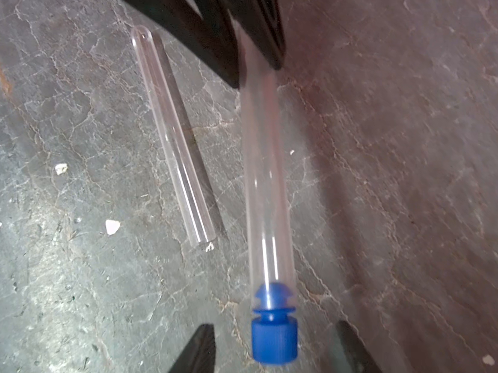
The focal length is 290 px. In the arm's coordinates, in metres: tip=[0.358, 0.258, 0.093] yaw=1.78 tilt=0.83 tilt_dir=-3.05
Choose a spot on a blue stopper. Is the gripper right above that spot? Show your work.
Blue stopper: at (273, 339)
Going straight down, the gripper lands at: (271, 345)
Gap right in the image ≈ 0.000 m
Gap up in the image ≈ 0.003 m
Image right, in the arm's axes = (cos(yaw), sin(yaw)) = (cos(1.78), sin(1.78)) = (-0.208, 0.978)
Image up, in the arm's axes = (-sin(yaw), cos(yaw)) = (-0.978, -0.208)
Move = gap right * image right + gap up * image up = 0.000 * (-0.208, 0.978) + 0.003 * (-0.978, -0.208) = (-0.003, -0.001) m
Goal = tip + move = (0.358, 0.258) + (-0.003, -0.001) = (0.355, 0.257) m
Length of the move = sqrt((-0.003)^2 + (-0.001)^2) = 0.003 m
Lined up (within 0.02 m)? 0.003 < 0.02, so yes
